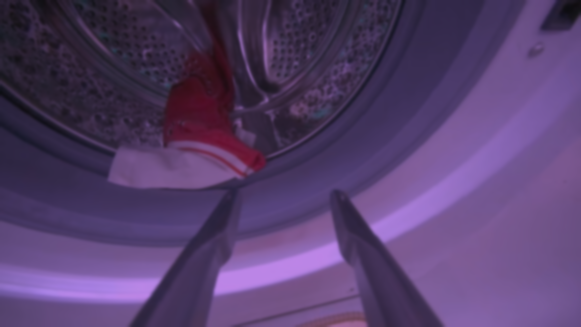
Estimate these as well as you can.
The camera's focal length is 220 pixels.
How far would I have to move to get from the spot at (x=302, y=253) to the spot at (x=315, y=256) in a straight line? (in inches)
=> 0.5 in.
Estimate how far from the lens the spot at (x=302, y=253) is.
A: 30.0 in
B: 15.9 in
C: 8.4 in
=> C: 8.4 in
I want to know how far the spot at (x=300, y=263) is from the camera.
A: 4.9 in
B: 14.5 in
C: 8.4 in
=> C: 8.4 in
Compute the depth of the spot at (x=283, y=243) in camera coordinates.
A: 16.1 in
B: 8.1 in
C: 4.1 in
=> B: 8.1 in
